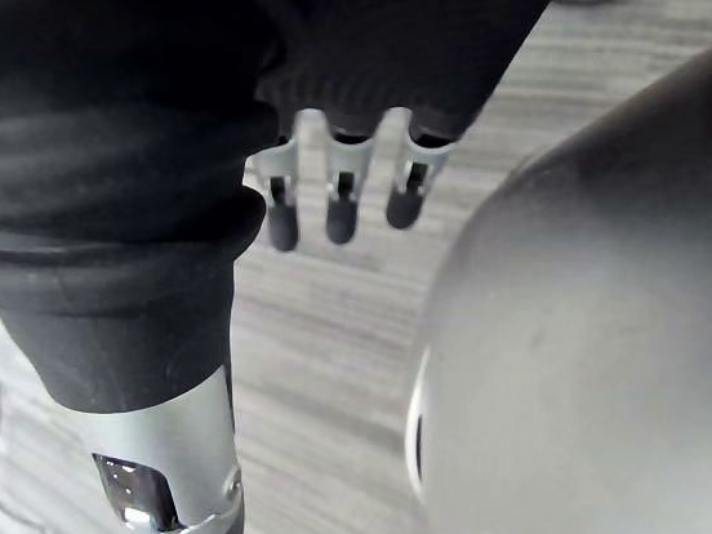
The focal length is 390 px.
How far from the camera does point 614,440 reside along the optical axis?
12.3 centimetres

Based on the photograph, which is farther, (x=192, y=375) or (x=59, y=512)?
(x=59, y=512)

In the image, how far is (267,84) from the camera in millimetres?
70

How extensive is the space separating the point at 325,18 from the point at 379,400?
578 millimetres

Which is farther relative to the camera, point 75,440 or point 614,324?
point 75,440

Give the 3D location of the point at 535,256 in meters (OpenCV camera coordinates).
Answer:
(0.077, -0.004, 0.173)

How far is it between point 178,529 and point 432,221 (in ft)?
1.833

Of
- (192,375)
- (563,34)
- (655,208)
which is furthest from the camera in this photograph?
(563,34)

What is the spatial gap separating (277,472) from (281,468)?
0.011 metres

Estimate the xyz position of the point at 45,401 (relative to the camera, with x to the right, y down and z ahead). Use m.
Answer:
(-0.738, 0.320, 0.866)

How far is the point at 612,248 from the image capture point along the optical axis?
0.472 ft

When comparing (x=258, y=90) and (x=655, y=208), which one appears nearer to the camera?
(x=258, y=90)

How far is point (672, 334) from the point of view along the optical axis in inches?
4.70

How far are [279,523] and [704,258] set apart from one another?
0.702 metres

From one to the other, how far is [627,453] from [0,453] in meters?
1.347

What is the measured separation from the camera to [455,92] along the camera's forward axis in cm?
9.1

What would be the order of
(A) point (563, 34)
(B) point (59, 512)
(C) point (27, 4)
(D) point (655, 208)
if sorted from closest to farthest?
(C) point (27, 4)
(D) point (655, 208)
(A) point (563, 34)
(B) point (59, 512)

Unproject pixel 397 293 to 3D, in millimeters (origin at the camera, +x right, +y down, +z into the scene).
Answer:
(63, 40, 594)

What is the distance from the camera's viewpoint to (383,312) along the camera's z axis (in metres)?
0.598

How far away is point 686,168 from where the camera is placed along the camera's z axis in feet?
0.469

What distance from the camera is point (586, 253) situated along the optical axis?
15.2 centimetres

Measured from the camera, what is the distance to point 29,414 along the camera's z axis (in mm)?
885

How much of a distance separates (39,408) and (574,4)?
129.7 centimetres
